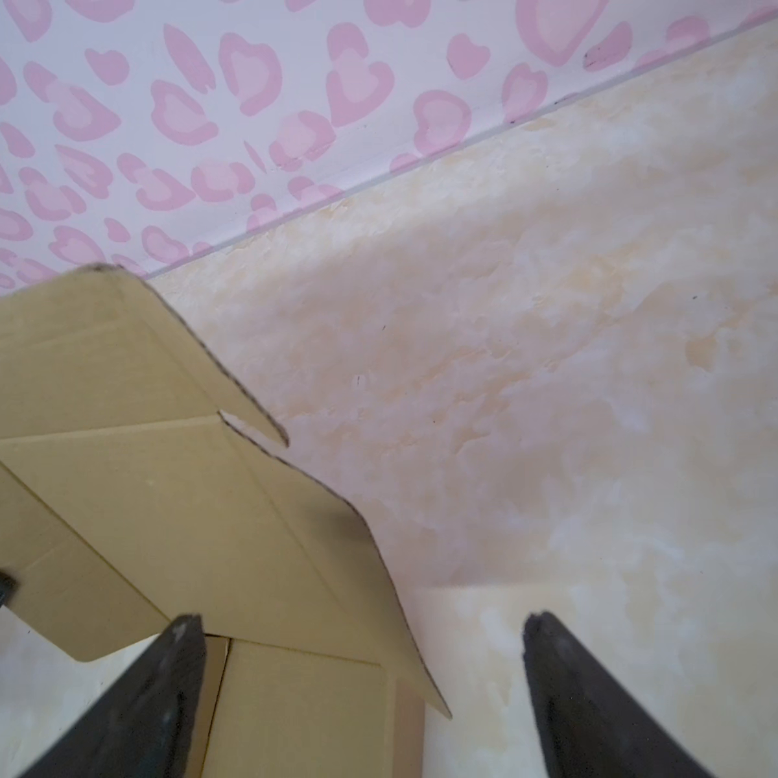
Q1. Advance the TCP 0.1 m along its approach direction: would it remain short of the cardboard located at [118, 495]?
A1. no

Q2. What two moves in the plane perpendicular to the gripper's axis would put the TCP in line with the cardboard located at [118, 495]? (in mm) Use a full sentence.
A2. Aligning the claw with the cardboard located at [118, 495] in the gripper frame takes 93 mm left and 24 mm down.

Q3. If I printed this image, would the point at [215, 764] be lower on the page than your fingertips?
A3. Yes.

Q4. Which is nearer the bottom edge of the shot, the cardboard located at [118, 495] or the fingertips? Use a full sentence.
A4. The fingertips are closer to the bottom edge than the cardboard located at [118, 495].

